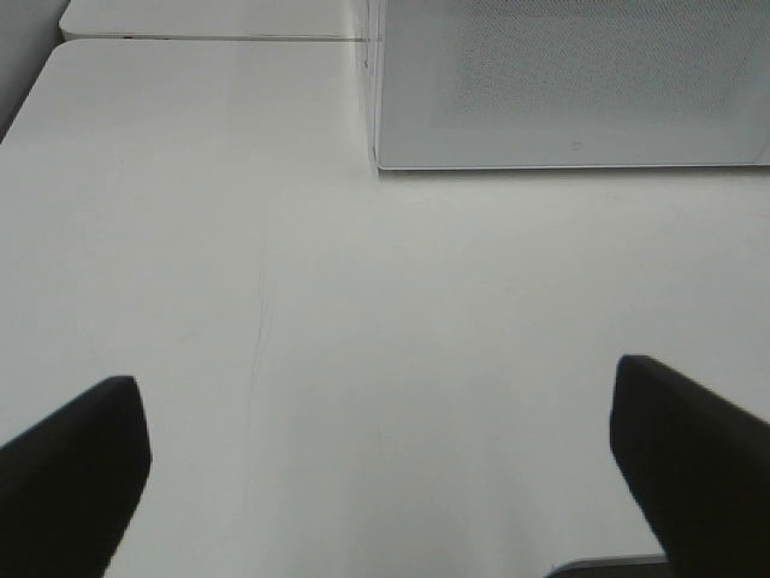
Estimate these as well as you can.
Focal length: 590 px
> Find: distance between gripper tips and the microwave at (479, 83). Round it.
41cm.
